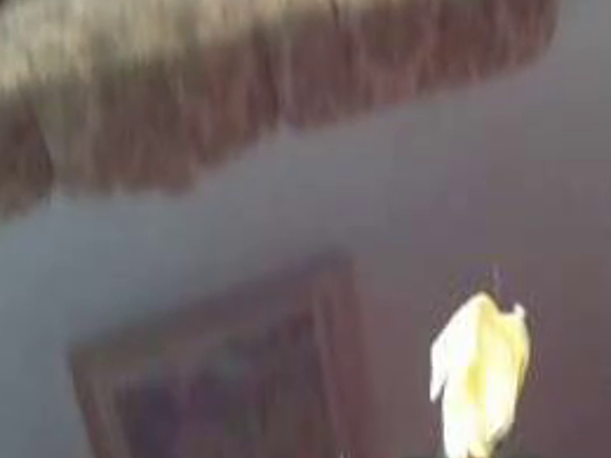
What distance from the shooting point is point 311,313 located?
0.35 m

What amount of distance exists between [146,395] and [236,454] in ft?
0.23

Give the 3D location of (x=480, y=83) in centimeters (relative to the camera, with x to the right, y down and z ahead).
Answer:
(13.5, -8.4, 57.4)

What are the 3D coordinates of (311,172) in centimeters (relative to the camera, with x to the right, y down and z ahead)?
(0.5, -2.7, 49.6)

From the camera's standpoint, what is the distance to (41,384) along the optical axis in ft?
1.22

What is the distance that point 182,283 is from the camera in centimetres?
41.4

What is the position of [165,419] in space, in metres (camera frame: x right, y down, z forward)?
(-0.056, 0.058, 0.324)

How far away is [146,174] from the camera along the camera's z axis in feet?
1.80

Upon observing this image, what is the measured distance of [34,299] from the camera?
17.24 inches

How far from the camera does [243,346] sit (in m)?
0.35

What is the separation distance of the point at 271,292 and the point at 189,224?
0.11 metres

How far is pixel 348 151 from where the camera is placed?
514 mm

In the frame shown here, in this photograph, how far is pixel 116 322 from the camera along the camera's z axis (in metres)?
0.40

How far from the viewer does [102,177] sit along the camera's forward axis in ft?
1.83

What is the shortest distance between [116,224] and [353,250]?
17.1 centimetres
